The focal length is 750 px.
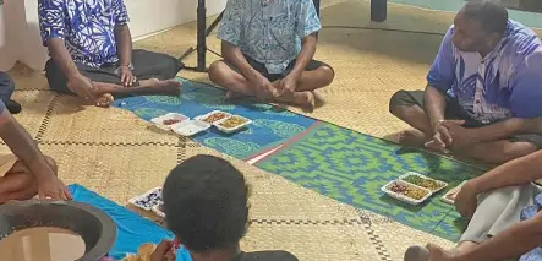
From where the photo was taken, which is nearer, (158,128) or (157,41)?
(158,128)

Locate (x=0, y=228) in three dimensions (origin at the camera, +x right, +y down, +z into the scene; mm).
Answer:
(-788, 285, 2166)

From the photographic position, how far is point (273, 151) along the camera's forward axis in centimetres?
339

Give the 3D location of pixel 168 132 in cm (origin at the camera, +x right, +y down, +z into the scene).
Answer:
(-49, 1, 358)

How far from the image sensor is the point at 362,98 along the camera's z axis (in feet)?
13.6

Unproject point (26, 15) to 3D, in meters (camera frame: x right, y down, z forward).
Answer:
(-1.42, -0.67, 4.35)

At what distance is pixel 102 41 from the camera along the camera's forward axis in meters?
4.14

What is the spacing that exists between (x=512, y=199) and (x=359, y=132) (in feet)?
3.79

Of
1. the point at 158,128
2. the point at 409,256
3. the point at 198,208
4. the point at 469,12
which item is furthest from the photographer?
the point at 158,128

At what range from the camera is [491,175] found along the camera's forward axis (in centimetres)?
267

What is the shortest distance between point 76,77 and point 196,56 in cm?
108

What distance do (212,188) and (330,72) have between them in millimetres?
2737

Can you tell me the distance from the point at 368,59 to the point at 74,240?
306 centimetres

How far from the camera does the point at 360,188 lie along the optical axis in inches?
121

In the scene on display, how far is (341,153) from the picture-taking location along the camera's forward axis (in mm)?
3395

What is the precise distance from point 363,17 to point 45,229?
4.11 metres

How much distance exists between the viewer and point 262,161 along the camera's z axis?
10.8ft

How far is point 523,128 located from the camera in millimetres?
3167

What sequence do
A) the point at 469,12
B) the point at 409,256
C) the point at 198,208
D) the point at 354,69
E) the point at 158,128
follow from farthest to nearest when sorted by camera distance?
the point at 354,69 → the point at 158,128 → the point at 469,12 → the point at 409,256 → the point at 198,208

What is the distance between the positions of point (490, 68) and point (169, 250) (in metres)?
2.01

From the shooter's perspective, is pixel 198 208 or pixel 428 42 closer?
pixel 198 208

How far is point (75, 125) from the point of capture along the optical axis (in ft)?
12.0
